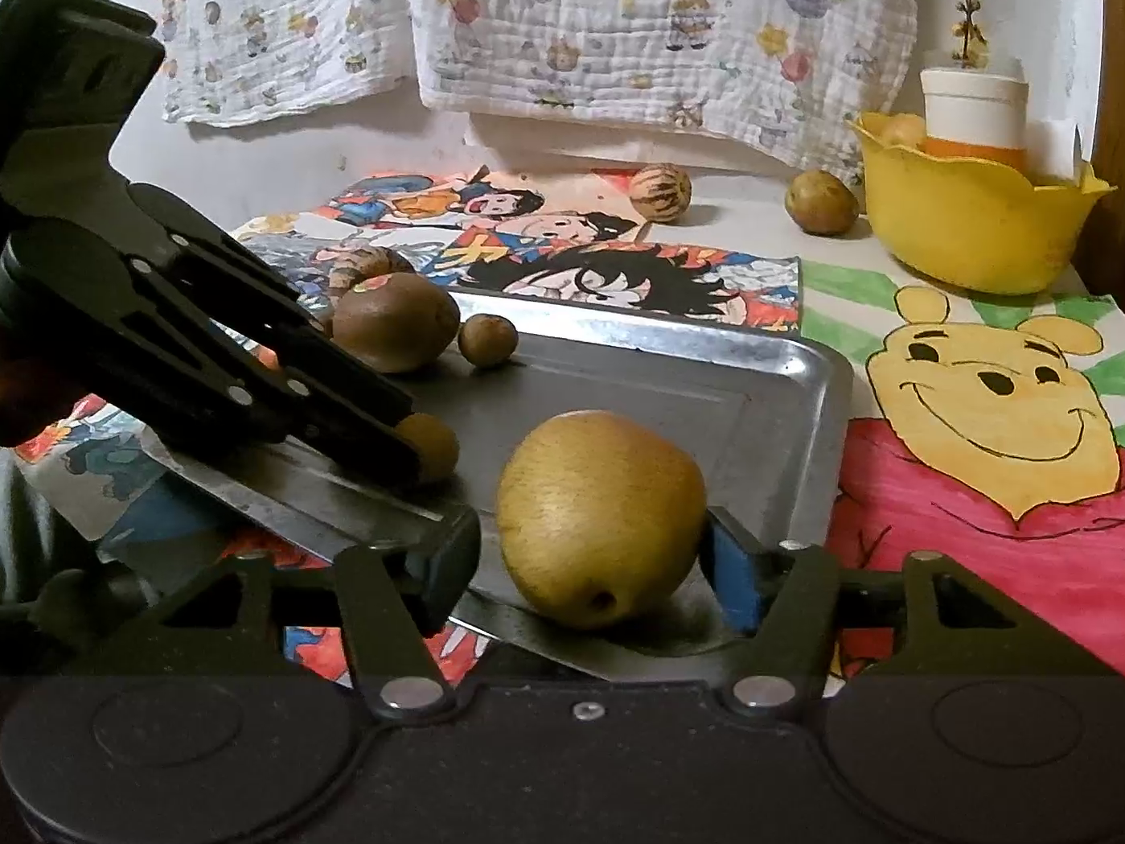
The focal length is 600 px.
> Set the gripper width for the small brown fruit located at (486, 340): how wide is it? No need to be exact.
It measures about 3 cm.
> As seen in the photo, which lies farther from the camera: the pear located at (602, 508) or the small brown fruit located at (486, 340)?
The more distant is the small brown fruit.
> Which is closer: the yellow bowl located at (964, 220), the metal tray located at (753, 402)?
It's the metal tray.
